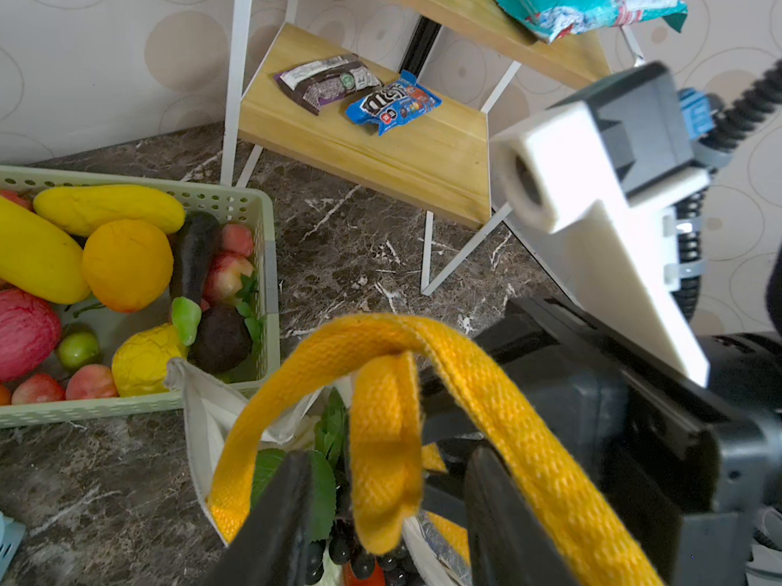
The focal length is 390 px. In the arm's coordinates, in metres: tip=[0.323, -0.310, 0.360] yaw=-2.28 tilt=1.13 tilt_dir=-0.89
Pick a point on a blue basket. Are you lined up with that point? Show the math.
Blue basket: at (4, 531)
Going straight down, the gripper lands at: (248, 541)
Offset right in the picture ≈ -0.157 m
Offset up in the picture ≈ 0.002 m
Picture right, in the arm's axes = (cos(yaw), sin(yaw)) = (cos(-2.28), sin(-2.28)) = (-0.651, -0.759)
Picture up, in the arm's axes = (-sin(yaw), cos(yaw)) = (0.759, -0.651)
Move = offset right × picture right + offset up × picture up = -0.157 × (-0.651, -0.759) + 0.002 × (0.759, -0.651) = (0.104, 0.118) m
Goal = tip + move = (0.323, -0.310) + (0.104, 0.118) = (0.427, -0.192) m
Distance to move = √(0.104² + 0.118²) = 0.157 m
Lined up (within 0.02 m)? 0.157 ≥ 0.02, so no
